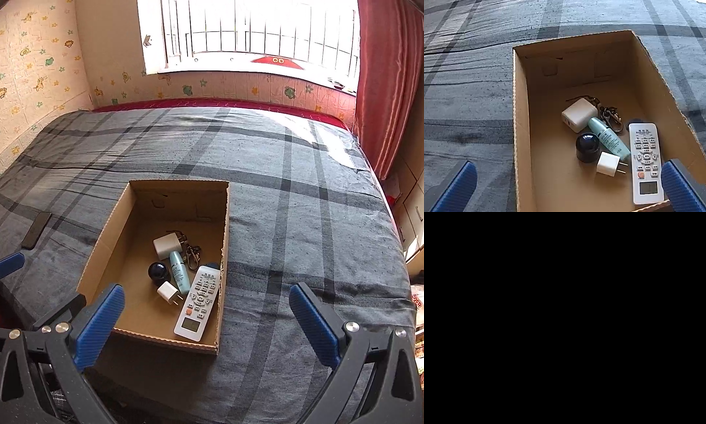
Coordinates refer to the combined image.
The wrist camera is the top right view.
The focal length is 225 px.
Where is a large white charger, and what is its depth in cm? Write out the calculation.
Position in the image: (578, 114)
Endpoints: (567, 125), (590, 103)
Span in pixels = √((590 - 567)² + (125 - 103)²) = 32 px
Actual span ≈ 5.4 cm
Depth = focal length × actual span / span in pixels = 225 × 5.4 / 32 = 38.0 cm
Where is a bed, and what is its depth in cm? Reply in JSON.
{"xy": [461, 71], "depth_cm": 52.0}
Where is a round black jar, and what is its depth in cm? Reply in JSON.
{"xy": [587, 146], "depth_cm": 32.6}
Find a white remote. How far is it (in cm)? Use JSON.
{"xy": [645, 162], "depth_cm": 31.3}
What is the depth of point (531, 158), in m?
0.355
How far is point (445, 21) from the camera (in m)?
0.696
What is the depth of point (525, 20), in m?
0.630
